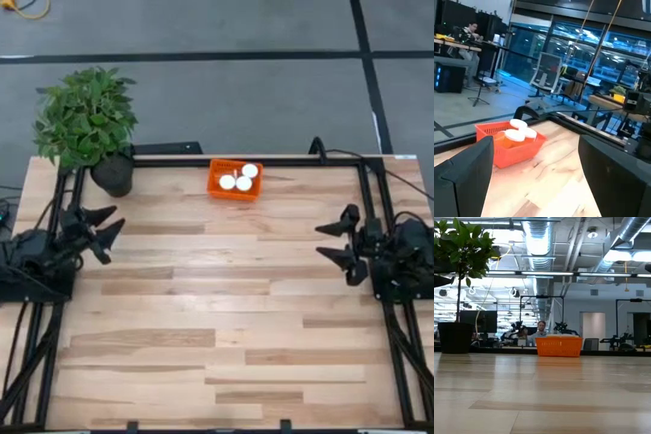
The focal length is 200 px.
| EE vertical move in image to aim at the basket at pixel (501, 150) | Down. |
| the basket at pixel (501, 150) offset from fingertips along pointing direction | 24.4 cm. |
| end effector lateral offset to the basket at pixel (501, 150) | Left: 5.0 cm. |
